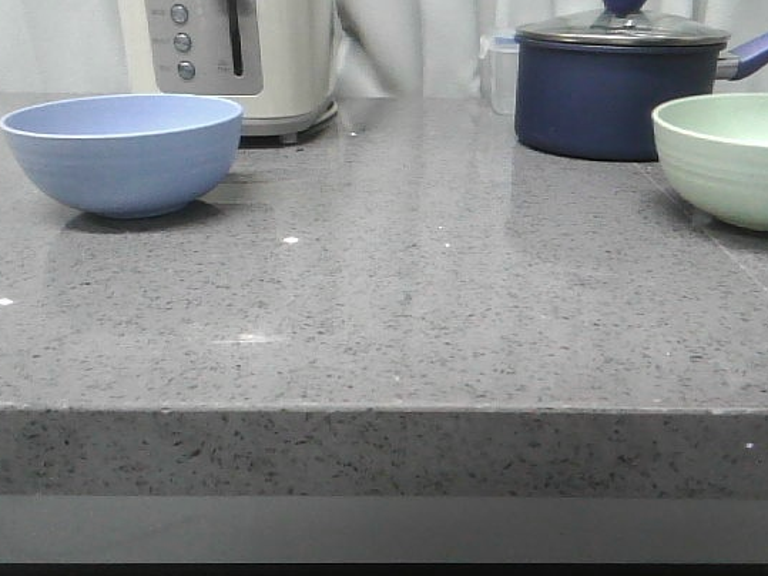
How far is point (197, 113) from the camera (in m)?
0.48
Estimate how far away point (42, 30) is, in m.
0.80
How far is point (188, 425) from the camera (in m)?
0.25
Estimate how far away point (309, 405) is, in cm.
24.3
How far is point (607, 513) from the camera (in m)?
0.29
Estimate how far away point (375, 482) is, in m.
0.26
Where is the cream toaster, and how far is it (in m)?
(251, 33), 0.543 m
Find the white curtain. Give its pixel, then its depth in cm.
(406, 24), 83.7 cm
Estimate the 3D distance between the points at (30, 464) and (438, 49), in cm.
66.4
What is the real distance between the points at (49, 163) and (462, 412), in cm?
27.3
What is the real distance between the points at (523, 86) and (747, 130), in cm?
18.2
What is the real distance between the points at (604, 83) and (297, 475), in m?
0.39
